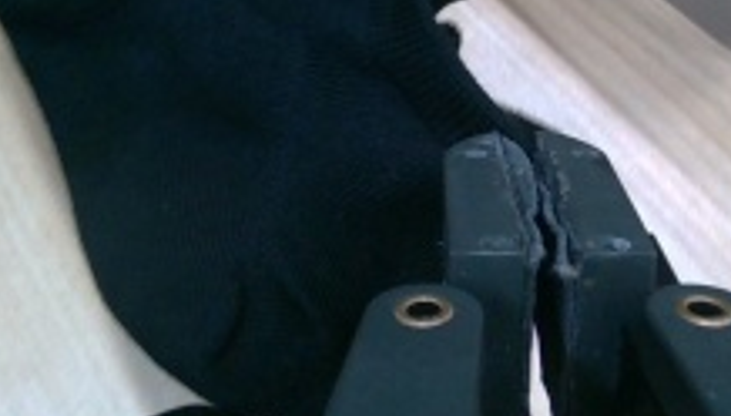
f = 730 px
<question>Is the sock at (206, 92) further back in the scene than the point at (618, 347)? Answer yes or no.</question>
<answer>Yes</answer>
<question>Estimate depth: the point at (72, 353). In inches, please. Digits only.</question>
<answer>7.1</answer>
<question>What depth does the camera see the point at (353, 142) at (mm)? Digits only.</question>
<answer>170</answer>
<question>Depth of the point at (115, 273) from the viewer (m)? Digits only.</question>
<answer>0.181</answer>
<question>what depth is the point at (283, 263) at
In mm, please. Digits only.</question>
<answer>167</answer>
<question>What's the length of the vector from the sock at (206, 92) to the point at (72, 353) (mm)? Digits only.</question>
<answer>70</answer>
